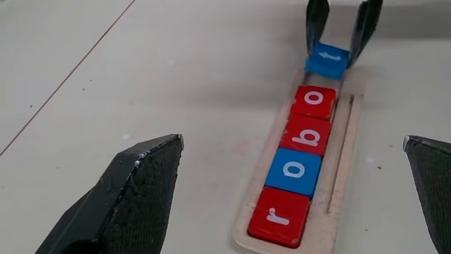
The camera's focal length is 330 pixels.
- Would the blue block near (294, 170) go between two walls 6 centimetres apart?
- yes
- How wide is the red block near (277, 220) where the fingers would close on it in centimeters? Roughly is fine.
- 3 centimetres
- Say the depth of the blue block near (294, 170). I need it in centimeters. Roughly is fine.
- 21 centimetres
